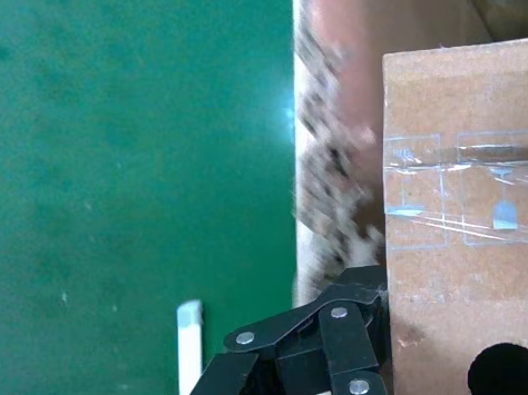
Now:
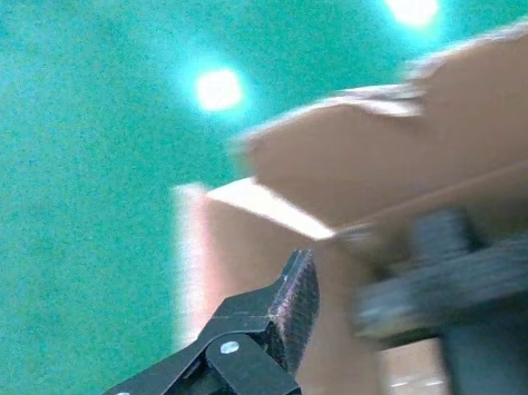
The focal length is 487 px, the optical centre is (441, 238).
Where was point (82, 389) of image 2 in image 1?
[211, 139]
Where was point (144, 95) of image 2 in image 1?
out of view
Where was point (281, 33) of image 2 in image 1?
out of view
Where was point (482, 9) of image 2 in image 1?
out of view
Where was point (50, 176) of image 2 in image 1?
out of view
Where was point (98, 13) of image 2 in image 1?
out of view
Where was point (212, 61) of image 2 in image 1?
out of view
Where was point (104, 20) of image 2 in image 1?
out of view
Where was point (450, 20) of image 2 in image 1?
out of view
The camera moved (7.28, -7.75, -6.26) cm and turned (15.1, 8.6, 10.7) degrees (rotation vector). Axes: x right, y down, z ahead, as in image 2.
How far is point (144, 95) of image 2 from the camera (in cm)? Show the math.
In image 1: out of view, so can't triangulate
Estimated depth ≈ 50.1 cm
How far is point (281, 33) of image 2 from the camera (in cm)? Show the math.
In image 1: out of view, so can't triangulate
Estimated depth ≈ 48.0 cm
